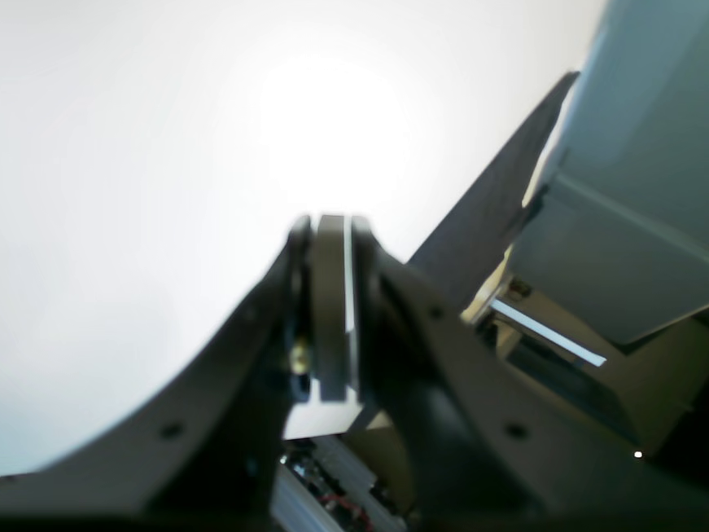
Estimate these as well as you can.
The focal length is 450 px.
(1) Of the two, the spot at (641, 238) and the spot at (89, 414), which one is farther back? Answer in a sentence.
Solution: From the camera's viewpoint, the farther of the spot at (641, 238) and the spot at (89, 414) is the spot at (641, 238).
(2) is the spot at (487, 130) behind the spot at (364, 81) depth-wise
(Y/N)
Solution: Y
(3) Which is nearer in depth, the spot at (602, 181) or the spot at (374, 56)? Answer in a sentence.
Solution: From the camera's viewpoint, the closer of the spot at (602, 181) and the spot at (374, 56) is the spot at (374, 56).
